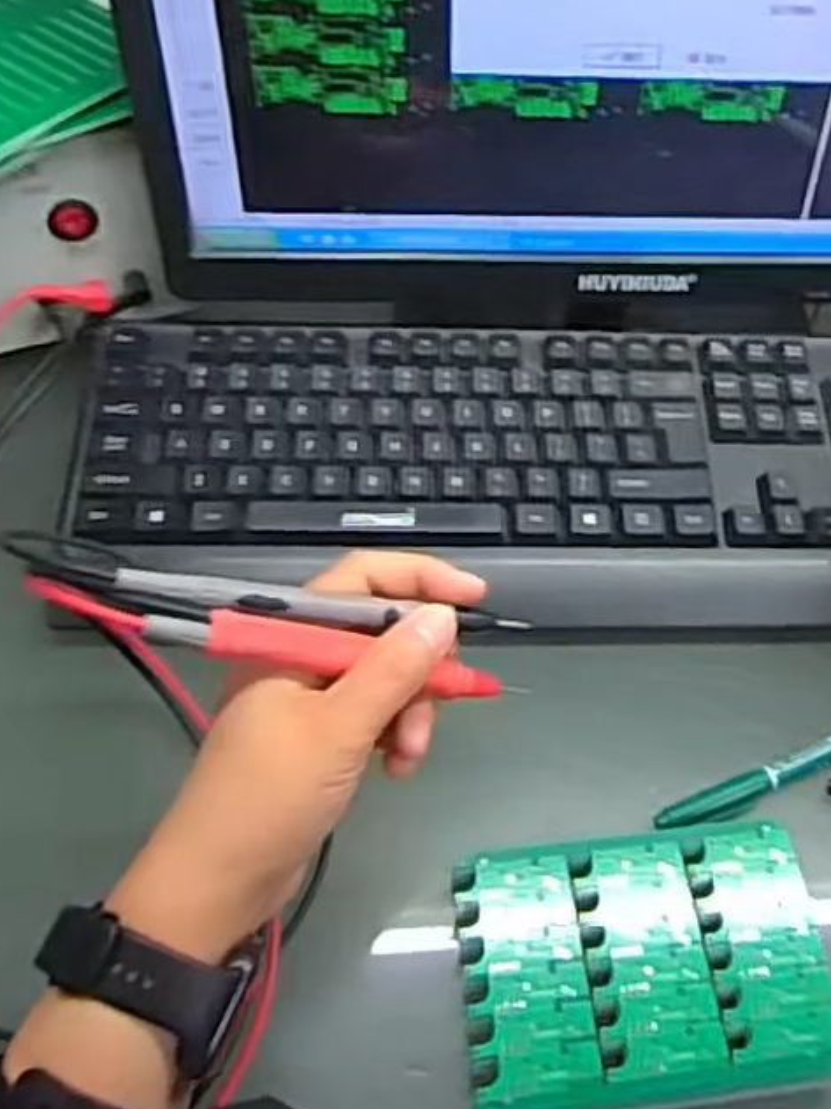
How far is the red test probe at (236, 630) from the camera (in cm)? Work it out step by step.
Edge pixels: (49, 602), (500, 684)
Real size ≈ 15.0 cm
Size in pixels = sqrt((500 - 49)^2 + (684 - 602)^2) = 458 px
Focal length ≈ 1090 px
Depth = focal length * real size / size in pixels = 1090 * 15.0 / 458 = 35.7 cm
